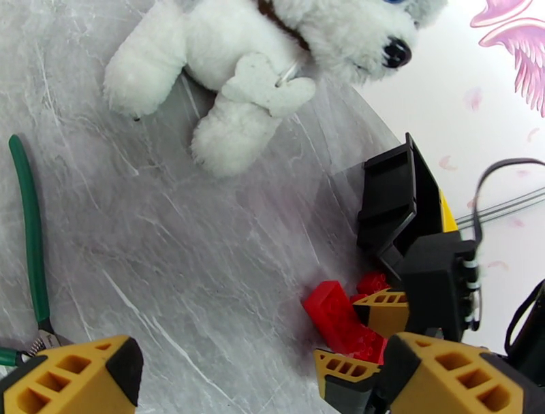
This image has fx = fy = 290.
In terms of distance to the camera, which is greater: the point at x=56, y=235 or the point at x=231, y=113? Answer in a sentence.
That would be the point at x=231, y=113.
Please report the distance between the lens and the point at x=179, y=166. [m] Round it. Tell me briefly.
Approximately 0.19 meters.
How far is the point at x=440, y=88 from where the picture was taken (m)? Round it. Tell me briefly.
Roughly 0.41 meters from the viewpoint.
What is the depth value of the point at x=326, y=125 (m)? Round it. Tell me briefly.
Roughly 0.35 meters.
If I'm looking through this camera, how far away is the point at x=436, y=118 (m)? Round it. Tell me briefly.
Estimated at 0.47 meters.
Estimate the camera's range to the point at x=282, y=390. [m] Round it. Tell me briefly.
About 0.19 meters from the camera.
